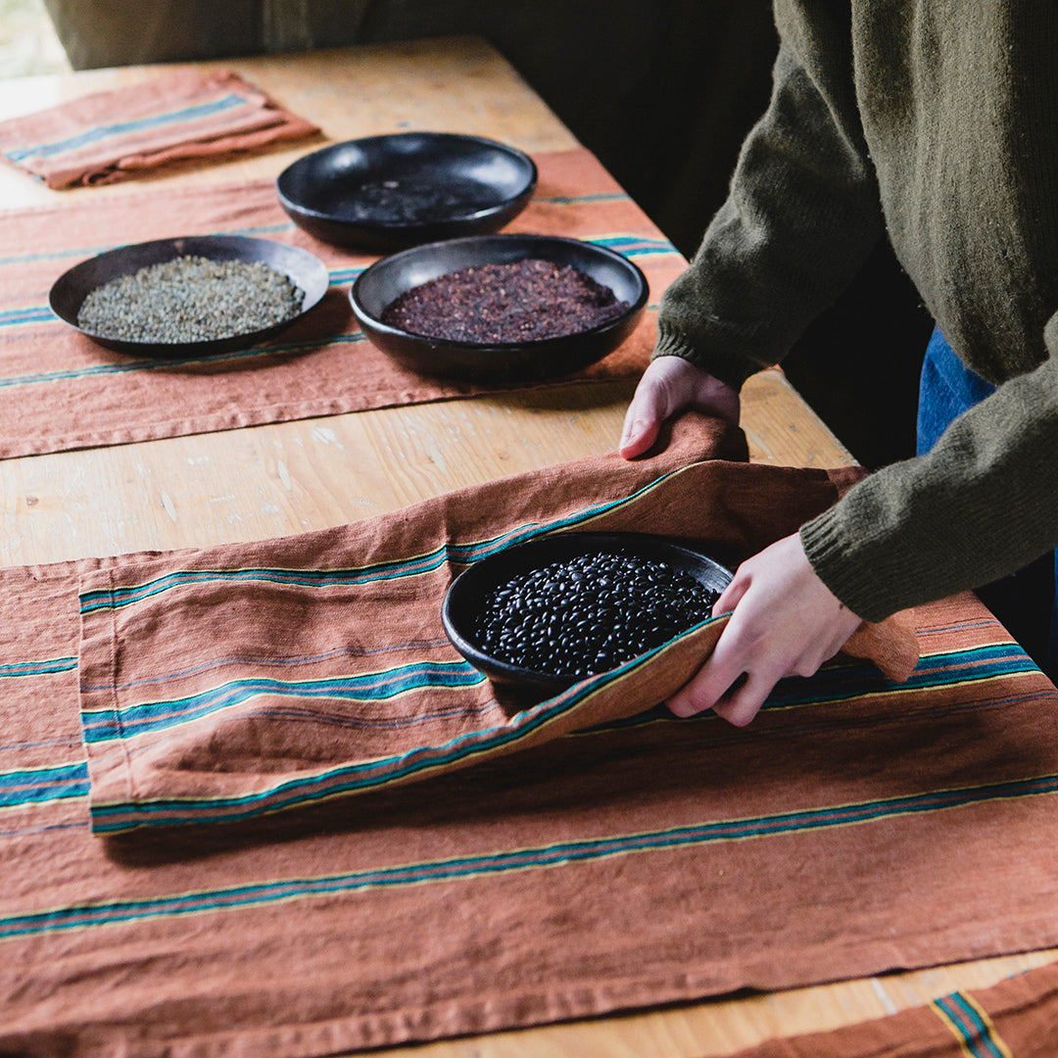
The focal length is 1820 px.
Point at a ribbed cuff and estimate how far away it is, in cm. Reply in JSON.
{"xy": [842, 568], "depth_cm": 117.3}
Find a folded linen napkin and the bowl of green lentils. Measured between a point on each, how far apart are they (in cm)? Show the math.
Folded linen napkin: at (378, 644), depth: about 129.3 cm
Bowl of green lentils: at (188, 294), depth: about 174.8 cm
Gap across the image: about 37.7 cm
Depth gap = 174.8 - 129.3 = 45.5 cm
Total distance = sqrt(gap across the image^2 + depth gap^2) = sqrt(37.7^2 + 45.5^2) = 59.1 cm
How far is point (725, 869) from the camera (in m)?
1.128
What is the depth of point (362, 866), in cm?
113.1
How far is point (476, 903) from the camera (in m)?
1.108
